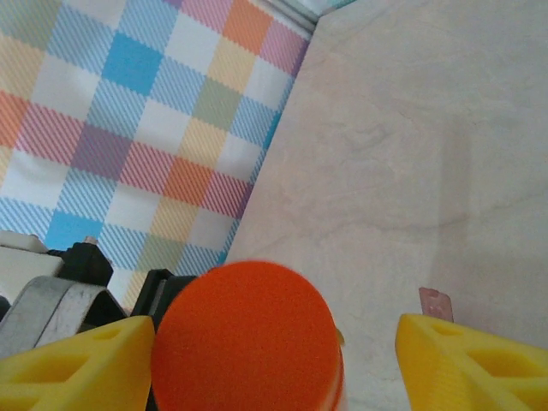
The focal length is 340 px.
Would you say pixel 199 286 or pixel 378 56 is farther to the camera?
pixel 378 56

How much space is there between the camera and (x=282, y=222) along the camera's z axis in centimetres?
57.6

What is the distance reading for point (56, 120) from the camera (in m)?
0.594

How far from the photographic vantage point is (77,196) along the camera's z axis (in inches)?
25.09

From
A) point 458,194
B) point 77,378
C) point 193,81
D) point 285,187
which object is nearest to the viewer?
point 77,378

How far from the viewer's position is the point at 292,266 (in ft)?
1.686

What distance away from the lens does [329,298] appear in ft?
1.398

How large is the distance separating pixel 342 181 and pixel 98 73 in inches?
18.83

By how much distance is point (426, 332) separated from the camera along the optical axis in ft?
0.253

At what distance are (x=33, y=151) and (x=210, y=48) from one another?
1.251 feet

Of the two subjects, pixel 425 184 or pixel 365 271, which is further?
pixel 365 271

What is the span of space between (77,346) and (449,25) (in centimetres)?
47.6

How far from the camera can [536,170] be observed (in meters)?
0.270

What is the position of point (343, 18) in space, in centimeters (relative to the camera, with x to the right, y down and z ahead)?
(13.4, -34.1, 60.5)

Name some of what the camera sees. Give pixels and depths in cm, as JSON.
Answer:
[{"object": "round orange cap", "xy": [249, 335], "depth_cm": 8.8}]

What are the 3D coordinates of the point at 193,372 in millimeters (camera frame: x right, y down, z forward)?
(-19, 42, 84)

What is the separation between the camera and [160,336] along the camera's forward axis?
0.091 m

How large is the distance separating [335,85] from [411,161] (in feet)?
0.796
